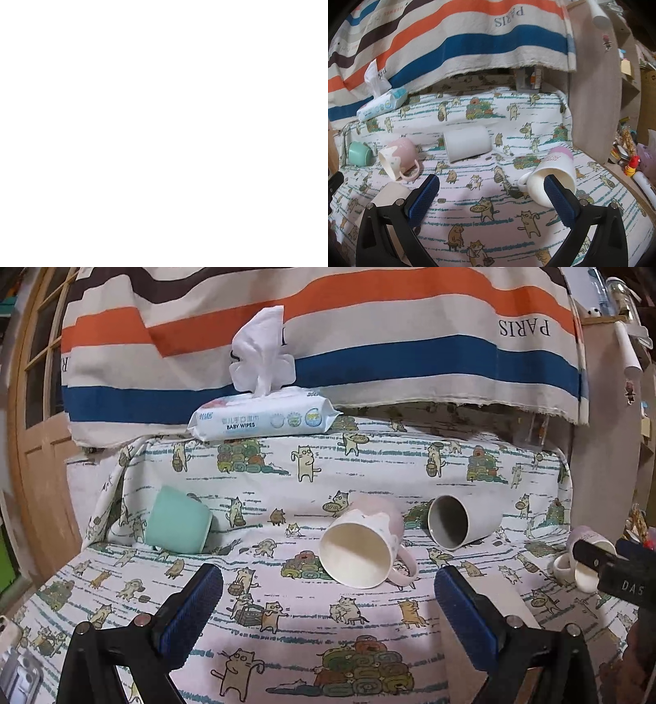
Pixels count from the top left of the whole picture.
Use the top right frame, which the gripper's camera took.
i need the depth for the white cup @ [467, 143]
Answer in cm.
28.9 cm

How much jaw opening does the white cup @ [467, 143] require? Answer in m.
0.074 m

